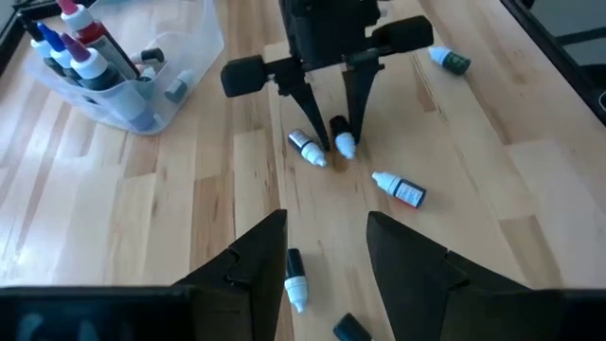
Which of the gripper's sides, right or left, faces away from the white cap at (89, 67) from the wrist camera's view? right
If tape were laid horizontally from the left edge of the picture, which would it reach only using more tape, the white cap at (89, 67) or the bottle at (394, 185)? the bottle
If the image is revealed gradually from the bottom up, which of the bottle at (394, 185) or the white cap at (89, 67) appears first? the bottle
